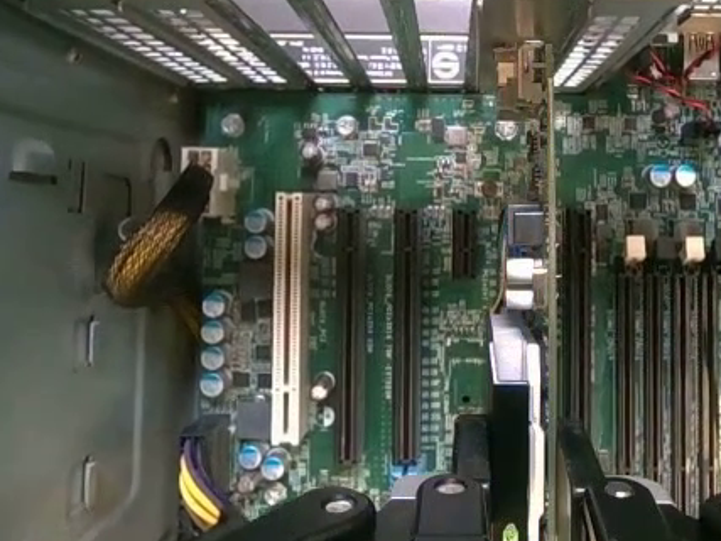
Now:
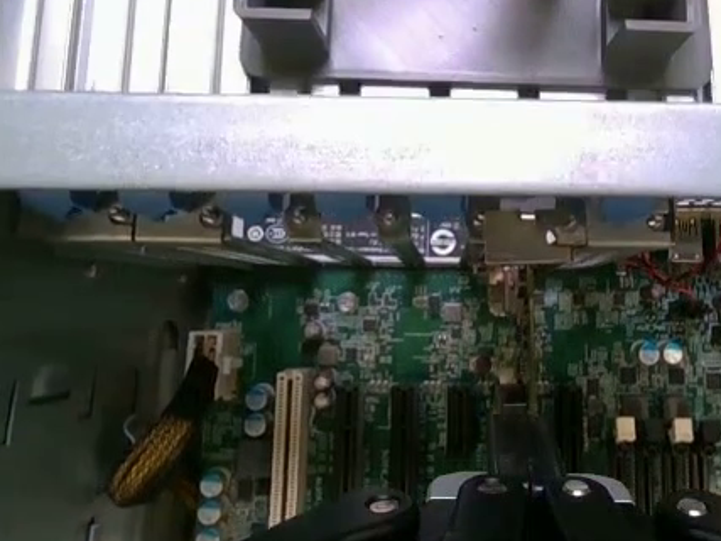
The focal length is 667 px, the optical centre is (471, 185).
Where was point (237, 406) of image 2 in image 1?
[236, 231]
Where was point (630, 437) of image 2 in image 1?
[640, 255]
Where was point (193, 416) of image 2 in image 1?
[188, 211]
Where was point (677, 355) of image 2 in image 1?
[690, 178]
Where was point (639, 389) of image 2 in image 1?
[649, 215]
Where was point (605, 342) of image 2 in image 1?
[615, 167]
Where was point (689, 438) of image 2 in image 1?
[700, 256]
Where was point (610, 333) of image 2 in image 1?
[620, 158]
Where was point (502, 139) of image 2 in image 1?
out of view
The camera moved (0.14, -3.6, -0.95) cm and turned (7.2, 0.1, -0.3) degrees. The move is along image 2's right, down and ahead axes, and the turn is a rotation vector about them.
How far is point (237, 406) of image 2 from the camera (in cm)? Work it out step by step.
Same point in image 1: (236, 231)
Lens distortion: small
Corrected for the turn = (236, 231) rotated by (-7.2, -0.1, 0.3) degrees = (230, 315)
Shift in y = 315 - 406 = -91 px
Pixels from centre = 315 - 185 = 130 px
Depth = (focal length × move down - pixels from centre × move ahead) / shift = (667 × (-3.6) - 130 × (-0.95)) / (-91) = (-2401.2 - (-123.5)) / (-91) = -2277.7 / (-91) = 25.0 cm
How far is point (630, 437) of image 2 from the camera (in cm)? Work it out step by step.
Same point in image 1: (640, 255)
Lens distortion: small
Corrected for the turn = (640, 255) rotated by (-7.2, -0.1, 0.3) degrees = (642, 342)
Shift in y = 342 - 437 = -95 px
Pixels from centre = 342 - 185 = 157 px
Depth = (focal length × move down - pixels from centre × move ahead) / shift = (667 × (-3.6) - 157 × (-0.95)) / (-95) = (-2401.2 - (-149.15)) / (-95) = -2252.05 / (-95) = 23.7 cm
